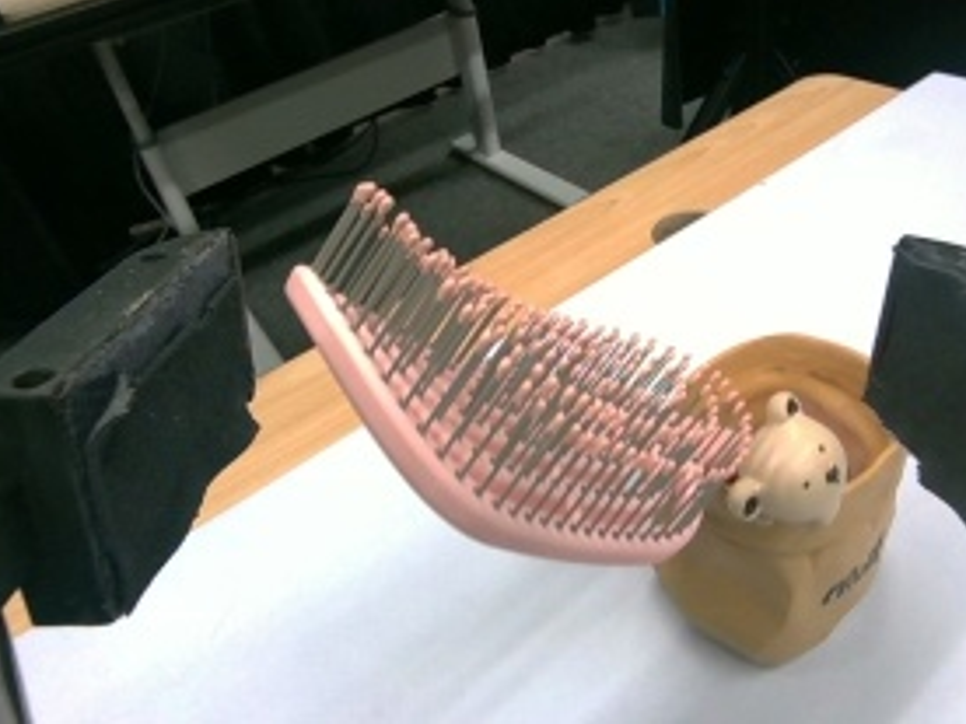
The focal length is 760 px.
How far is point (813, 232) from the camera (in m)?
0.43
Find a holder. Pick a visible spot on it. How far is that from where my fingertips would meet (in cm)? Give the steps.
Where the fingertips would meet: pixel (575, 318), depth ~ 11.2 cm
Holder: pixel (789, 596), depth ~ 22.5 cm
Forward = object depth - fingertip depth = 22.5 - 11.2 = 11.3 cm
Right of the fingertips ~ 7.4 cm
Down from the fingertips ~ 8.5 cm
Straight-line distance = sqrt(forward**2 + right**2 + down**2) = sqrt(11.3**2 + 7.4**2 + 8.5**2) = 16.0 cm
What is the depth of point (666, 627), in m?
0.27
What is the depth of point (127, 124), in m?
1.39
